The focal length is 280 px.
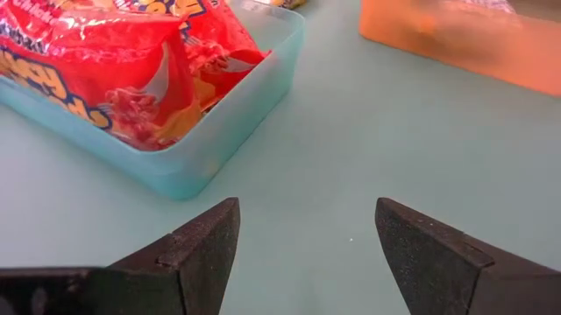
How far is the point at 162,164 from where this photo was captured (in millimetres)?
169

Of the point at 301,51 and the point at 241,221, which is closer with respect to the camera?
the point at 241,221

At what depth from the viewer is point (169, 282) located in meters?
0.055

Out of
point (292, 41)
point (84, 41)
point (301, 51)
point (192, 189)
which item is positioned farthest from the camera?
point (301, 51)

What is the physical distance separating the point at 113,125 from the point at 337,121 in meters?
0.174

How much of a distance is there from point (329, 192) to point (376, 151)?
0.192 feet

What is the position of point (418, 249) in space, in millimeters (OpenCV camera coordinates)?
(37, 25, 78)

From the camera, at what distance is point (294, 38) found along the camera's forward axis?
0.769 ft

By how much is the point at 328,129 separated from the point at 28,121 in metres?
0.260

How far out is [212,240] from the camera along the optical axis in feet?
0.251

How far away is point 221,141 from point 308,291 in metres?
0.116

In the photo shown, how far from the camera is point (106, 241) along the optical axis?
18.0cm

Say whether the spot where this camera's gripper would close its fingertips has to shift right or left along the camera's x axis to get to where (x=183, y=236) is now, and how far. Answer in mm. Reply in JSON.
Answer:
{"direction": "left", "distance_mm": 35}

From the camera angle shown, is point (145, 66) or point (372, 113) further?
point (372, 113)

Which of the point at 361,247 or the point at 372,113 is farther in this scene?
the point at 372,113

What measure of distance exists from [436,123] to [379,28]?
0.145 m

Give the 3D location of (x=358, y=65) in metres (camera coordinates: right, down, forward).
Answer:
(0.082, -0.104, 0.309)

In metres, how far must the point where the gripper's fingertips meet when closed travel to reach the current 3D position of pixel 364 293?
0.089

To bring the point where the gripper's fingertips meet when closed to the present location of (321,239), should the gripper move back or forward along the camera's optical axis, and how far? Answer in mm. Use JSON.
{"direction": "forward", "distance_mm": 75}

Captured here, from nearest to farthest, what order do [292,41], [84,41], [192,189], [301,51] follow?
1. [84,41]
2. [192,189]
3. [292,41]
4. [301,51]

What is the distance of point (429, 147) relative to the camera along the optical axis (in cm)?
23.7

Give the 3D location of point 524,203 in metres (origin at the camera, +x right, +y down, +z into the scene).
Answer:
(0.178, 0.032, 0.207)

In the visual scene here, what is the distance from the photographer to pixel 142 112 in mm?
177

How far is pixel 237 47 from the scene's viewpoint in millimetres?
218

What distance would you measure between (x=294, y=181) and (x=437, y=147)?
0.417 ft

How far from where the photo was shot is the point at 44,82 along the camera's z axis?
6.66 inches

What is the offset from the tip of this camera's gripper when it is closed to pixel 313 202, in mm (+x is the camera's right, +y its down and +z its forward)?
(11, 11, 91)
